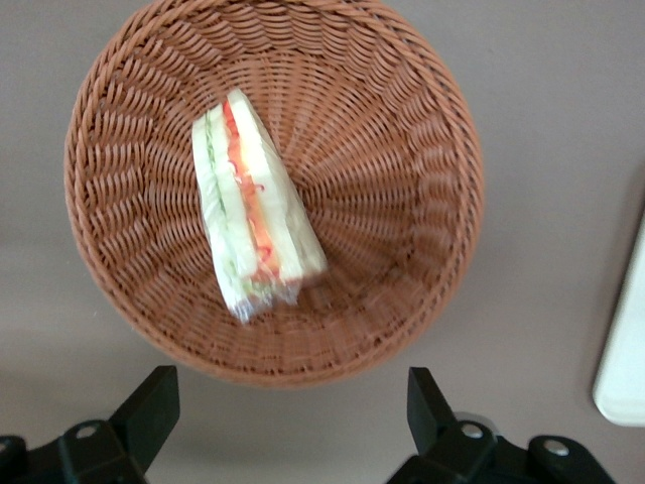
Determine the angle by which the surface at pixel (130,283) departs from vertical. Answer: 27 degrees
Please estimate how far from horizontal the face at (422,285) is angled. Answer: 65 degrees
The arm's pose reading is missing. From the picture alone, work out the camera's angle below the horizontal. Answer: 74 degrees
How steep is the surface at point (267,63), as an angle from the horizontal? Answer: 11 degrees
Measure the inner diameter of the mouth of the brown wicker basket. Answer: 27.5 cm
